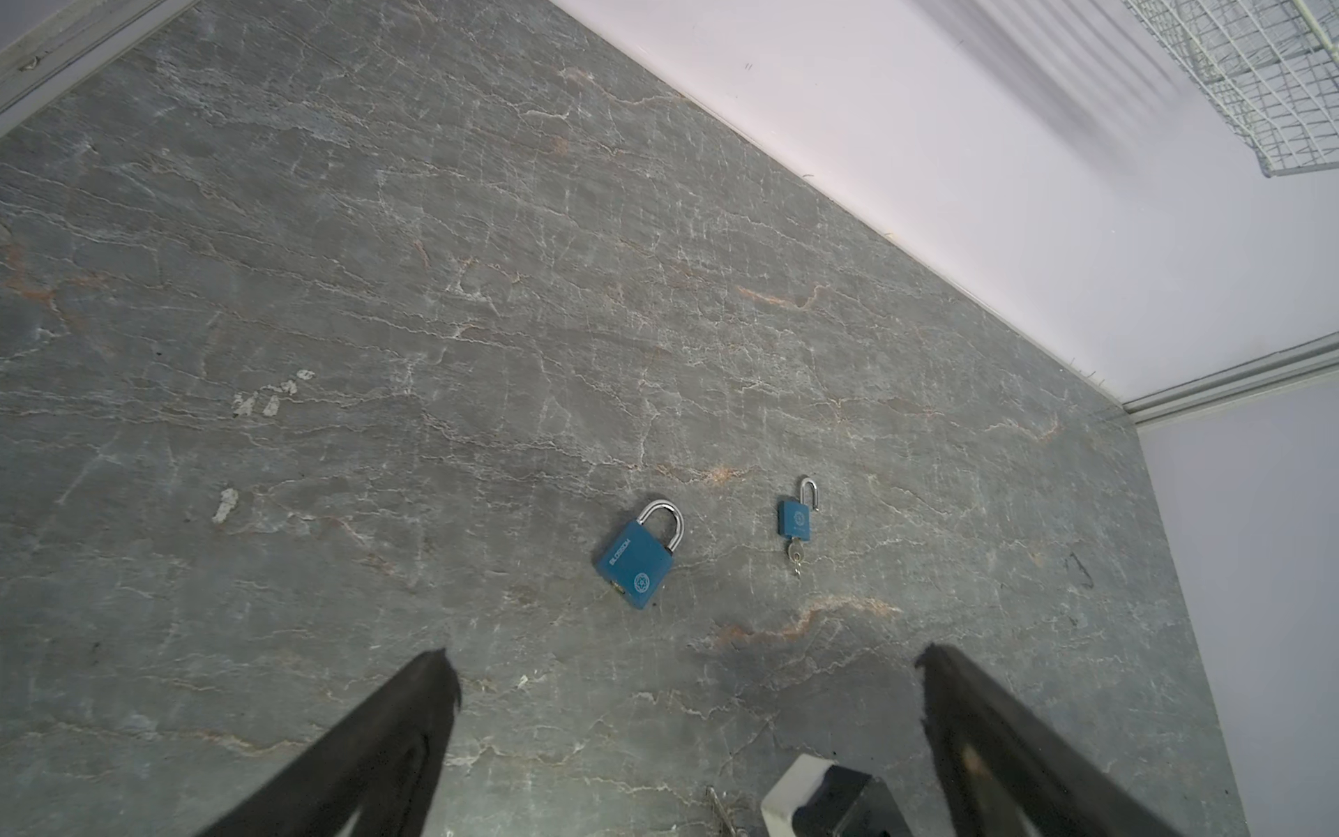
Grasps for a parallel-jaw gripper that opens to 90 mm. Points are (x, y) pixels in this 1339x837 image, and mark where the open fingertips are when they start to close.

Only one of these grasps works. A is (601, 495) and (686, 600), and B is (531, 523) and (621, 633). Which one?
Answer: A

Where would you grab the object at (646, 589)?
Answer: [[611, 512], [677, 577]]

